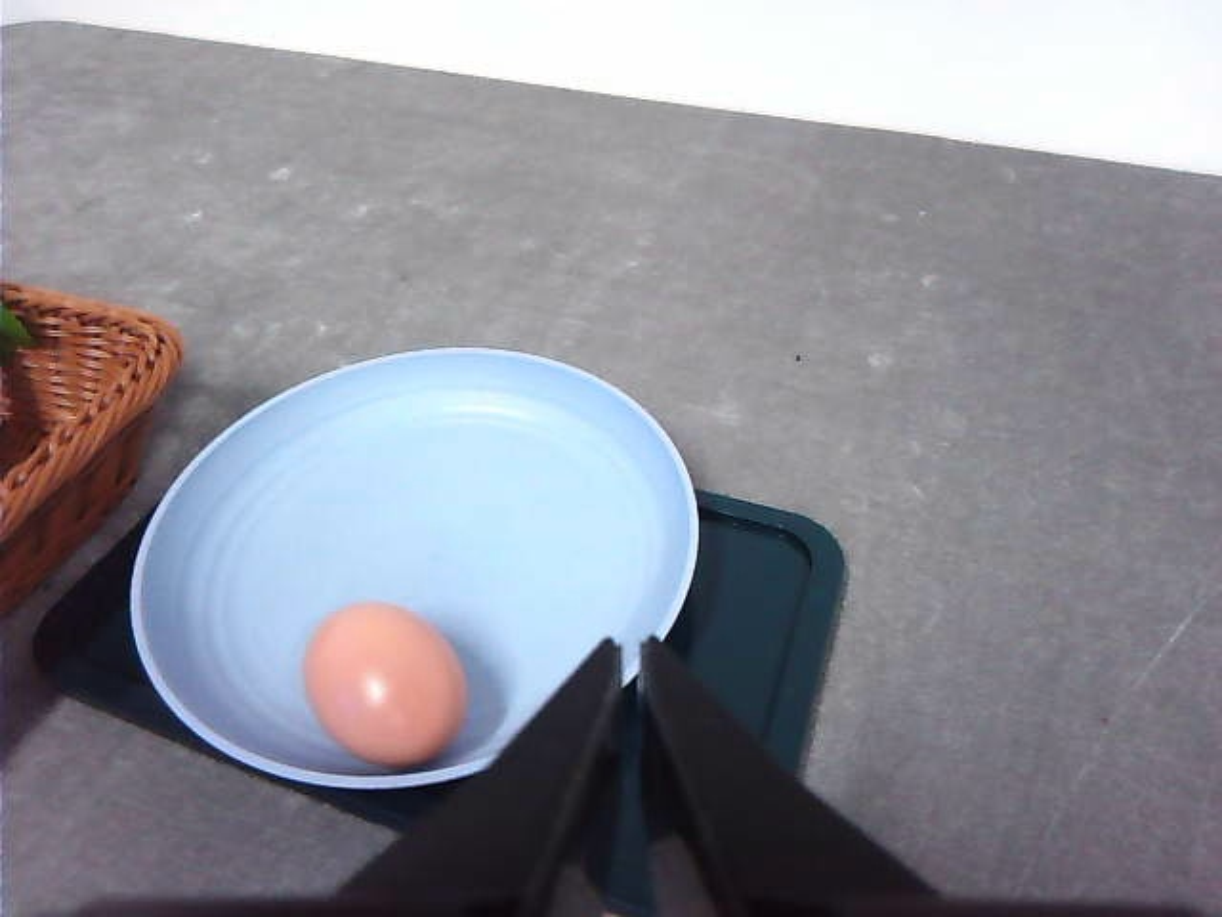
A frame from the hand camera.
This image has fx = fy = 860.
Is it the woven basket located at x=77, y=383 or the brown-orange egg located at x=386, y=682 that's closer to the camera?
brown-orange egg
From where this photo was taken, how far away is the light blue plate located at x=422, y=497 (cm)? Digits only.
35.6
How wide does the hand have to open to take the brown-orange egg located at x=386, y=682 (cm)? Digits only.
5.4
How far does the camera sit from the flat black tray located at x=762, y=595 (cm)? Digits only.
32.5
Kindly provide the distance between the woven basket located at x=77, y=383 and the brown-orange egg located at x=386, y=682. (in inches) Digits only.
9.0
